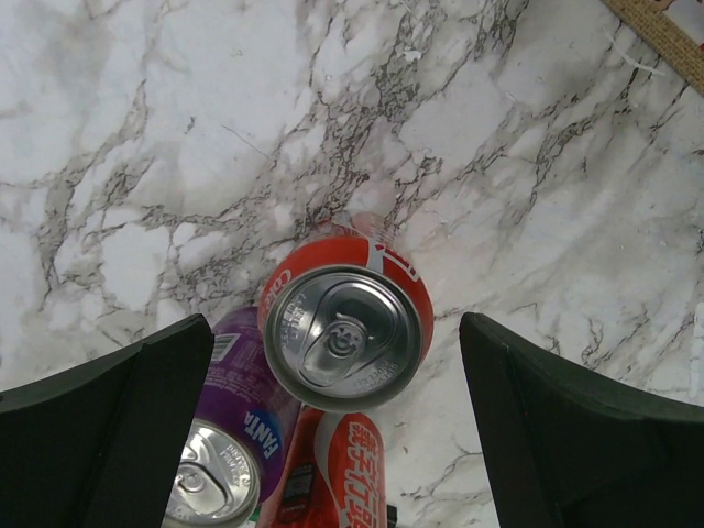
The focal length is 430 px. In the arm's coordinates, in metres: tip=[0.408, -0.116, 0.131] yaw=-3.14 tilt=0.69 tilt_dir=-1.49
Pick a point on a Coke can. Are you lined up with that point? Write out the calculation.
Coke can: at (345, 308)
Going straight down, the gripper lands at: (335, 323)
Offset right in the picture ≈ 0.004 m
Offset up in the picture ≈ 0.007 m
Picture right, in the arm's axes = (cos(yaw), sin(yaw)) = (cos(-3.14), sin(-3.14)) = (-1.000, -0.002)
Picture up, in the arm's axes = (-sin(yaw), cos(yaw)) = (0.002, -1.000)
Move = offset right · picture right + offset up · picture up = 0.004 · (-1.000, -0.002) + 0.007 · (0.002, -1.000) = (-0.004, -0.007) m
New position = tip + move = (0.408, -0.116) + (-0.004, -0.007) = (0.404, -0.123) m
Length of the move = √((-0.004)² + (-0.007)²) = 0.008 m
Lined up (within 0.02 m)? 0.008 < 0.02, so yes
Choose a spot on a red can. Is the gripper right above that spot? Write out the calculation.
Red can: at (331, 486)
Going straight down, the gripper lands at: (335, 323)
Offset right in the picture ≈ -0.006 m
Offset up in the picture ≈ -0.092 m
Picture right, in the arm's axes = (cos(yaw), sin(yaw)) = (cos(-3.14), sin(-3.14)) = (-1.000, -0.002)
Picture up, in the arm's axes = (-sin(yaw), cos(yaw)) = (0.002, -1.000)
Move = offset right · picture right + offset up · picture up = -0.006 · (-1.000, -0.002) + (-0.092) · (0.002, -1.000) = (0.006, 0.092) m
New position = tip + move = (0.408, -0.116) + (0.006, 0.092) = (0.414, -0.024) m
Length of the move = √(0.006² + 0.092²) = 0.092 m
Lined up (within 0.02 m)? 0.092 ≥ 0.02, so no
